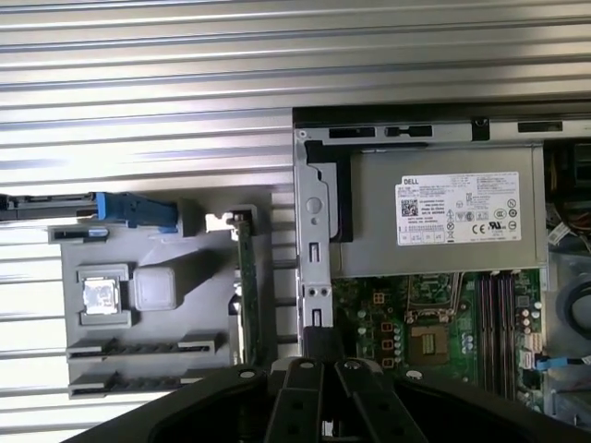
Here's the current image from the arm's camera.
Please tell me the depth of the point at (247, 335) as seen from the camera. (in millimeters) 305
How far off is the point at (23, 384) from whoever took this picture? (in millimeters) 380
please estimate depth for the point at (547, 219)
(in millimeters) 362
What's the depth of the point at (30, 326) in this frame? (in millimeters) 378
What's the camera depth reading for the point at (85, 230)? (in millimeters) 344
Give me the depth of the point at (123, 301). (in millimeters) 370
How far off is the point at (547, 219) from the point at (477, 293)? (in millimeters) 102
